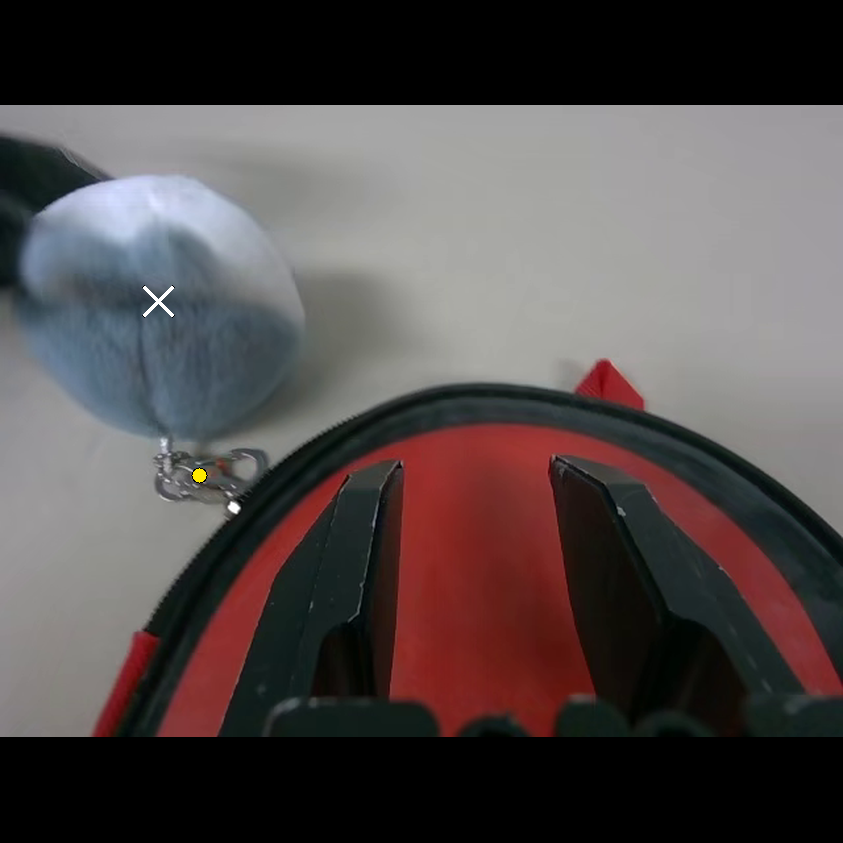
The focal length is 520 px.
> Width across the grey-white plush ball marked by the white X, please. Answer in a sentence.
The true width of the grey-white plush ball marked by the white X is 6.8 cm.
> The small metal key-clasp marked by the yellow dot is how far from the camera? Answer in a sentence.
The small metal key-clasp marked by the yellow dot lies at roughly 16.3 cm from the camera.
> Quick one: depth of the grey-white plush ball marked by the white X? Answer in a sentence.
Measured from the camera, the grey-white plush ball marked by the white X is 12.7 cm away.
